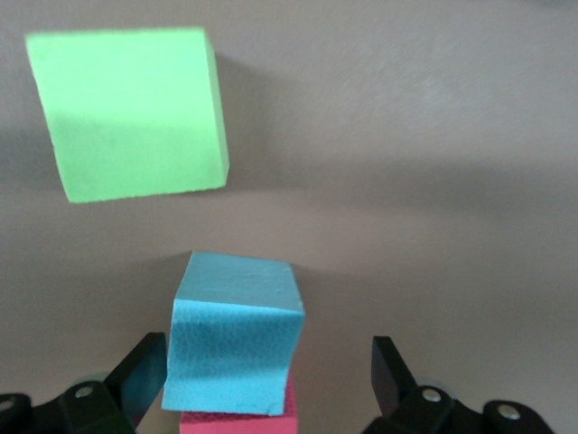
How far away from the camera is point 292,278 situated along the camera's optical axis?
0.621 feet

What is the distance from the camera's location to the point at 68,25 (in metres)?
0.165

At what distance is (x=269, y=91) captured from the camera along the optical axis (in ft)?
0.609

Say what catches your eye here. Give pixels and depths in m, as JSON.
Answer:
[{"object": "loose green cube", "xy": [126, 113], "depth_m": 0.126}]

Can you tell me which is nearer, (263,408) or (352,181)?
(263,408)

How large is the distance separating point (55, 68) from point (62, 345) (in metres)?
0.164

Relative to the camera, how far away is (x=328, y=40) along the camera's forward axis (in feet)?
0.601

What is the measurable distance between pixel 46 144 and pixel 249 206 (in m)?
0.109

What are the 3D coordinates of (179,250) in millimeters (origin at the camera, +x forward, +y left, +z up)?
(202, 65, -17)

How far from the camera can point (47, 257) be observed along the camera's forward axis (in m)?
0.193

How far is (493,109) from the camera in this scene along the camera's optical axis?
207 mm

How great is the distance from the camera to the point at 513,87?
0.205m

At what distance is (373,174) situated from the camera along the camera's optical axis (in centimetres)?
20.7

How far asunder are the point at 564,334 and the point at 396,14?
258mm

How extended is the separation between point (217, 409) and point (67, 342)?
0.111m

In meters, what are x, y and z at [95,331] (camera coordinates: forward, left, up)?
(0.208, 0.118, -0.066)

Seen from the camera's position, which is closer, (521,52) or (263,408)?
(263,408)
